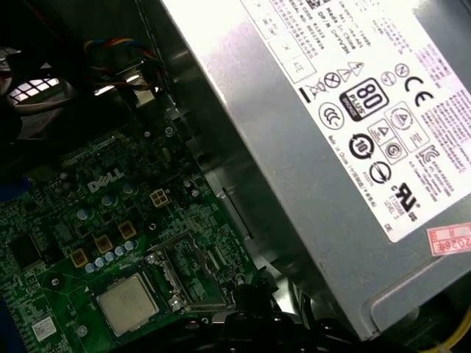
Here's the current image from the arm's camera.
How wide does the cpu measure?
[A] 0.050 m
[B] 0.023 m
[C] 0.033 m
[C]
how far away is the cpu from the camera in this shot
[A] 0.546 m
[B] 0.195 m
[C] 0.388 m
[D] 0.275 m
[B]
Please give distance of the grey power supply box @ (316, 169) from the cpu @ (130, 302).
[A] 0.173 m
[B] 0.112 m
[A]
